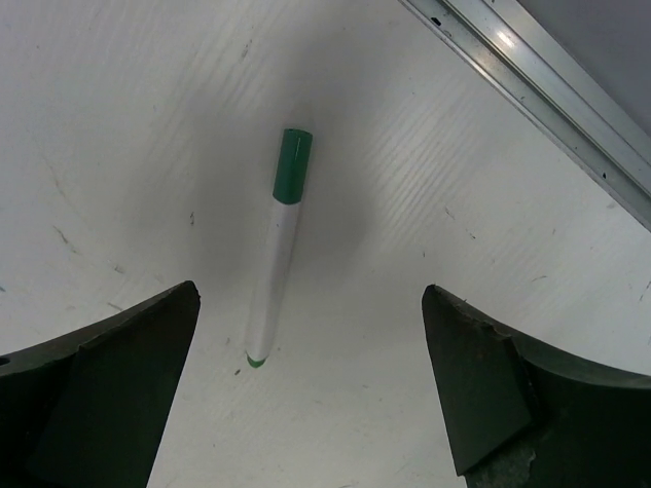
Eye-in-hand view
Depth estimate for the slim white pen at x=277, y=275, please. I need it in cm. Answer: Around 20.0 cm.
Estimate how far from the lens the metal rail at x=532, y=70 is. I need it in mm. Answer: Around 175 mm.
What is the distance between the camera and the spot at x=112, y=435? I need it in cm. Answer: Around 9.2 cm.
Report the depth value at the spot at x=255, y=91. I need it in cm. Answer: Around 16.6 cm.
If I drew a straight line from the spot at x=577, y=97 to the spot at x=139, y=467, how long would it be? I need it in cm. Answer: Around 22.0 cm.
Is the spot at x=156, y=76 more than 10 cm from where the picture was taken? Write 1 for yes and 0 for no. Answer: 1
